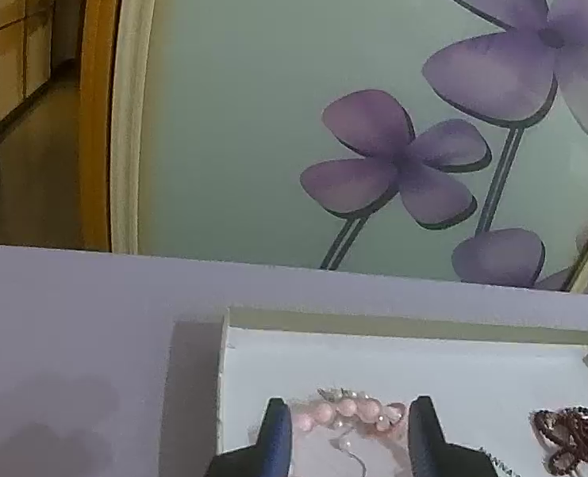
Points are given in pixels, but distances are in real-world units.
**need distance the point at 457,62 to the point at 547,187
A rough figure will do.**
Straight line: 11 inches.

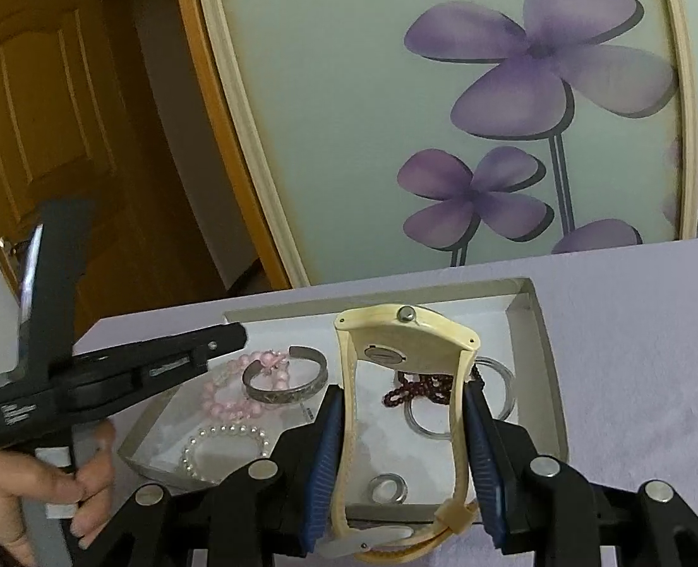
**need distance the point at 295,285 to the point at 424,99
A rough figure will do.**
Straight line: 18 inches.

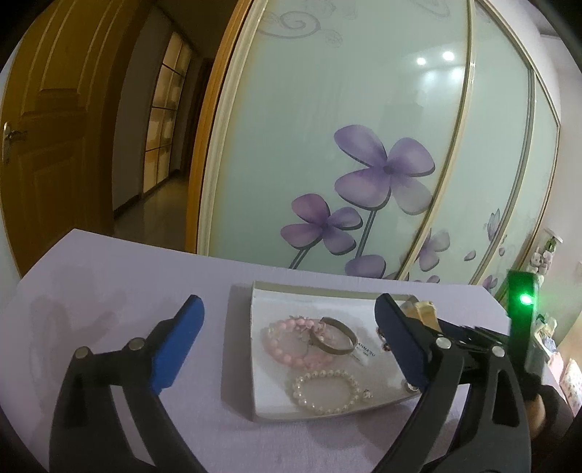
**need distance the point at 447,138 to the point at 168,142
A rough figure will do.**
Straight line: 126 inches.

